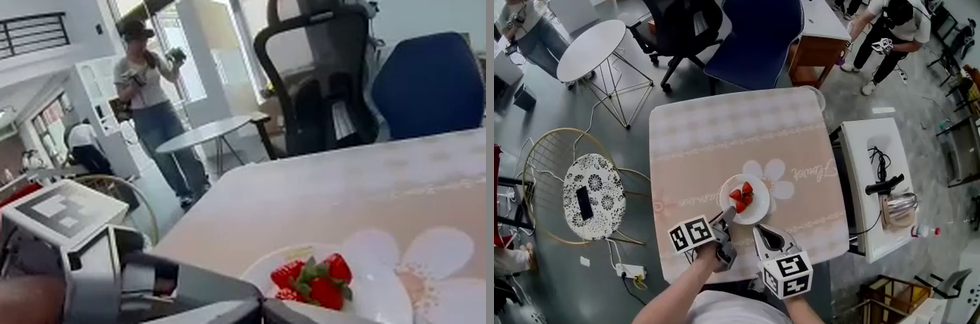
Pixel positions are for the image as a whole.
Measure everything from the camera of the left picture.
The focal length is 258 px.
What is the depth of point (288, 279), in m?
0.196
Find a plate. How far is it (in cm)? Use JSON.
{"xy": [386, 290], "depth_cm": 21.4}
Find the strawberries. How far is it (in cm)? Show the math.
Position in the image: (310, 278)
Endpoints: (271, 281), (350, 281)
Size in the image = 350 − 271 = 79 px
Actual size ≈ 6.4 cm
Distance = focal length × actual size ÷ size in the image = 258 × 6.4 ÷ 79 = 20.9 cm
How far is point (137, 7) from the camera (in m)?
4.141
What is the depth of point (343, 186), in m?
0.400
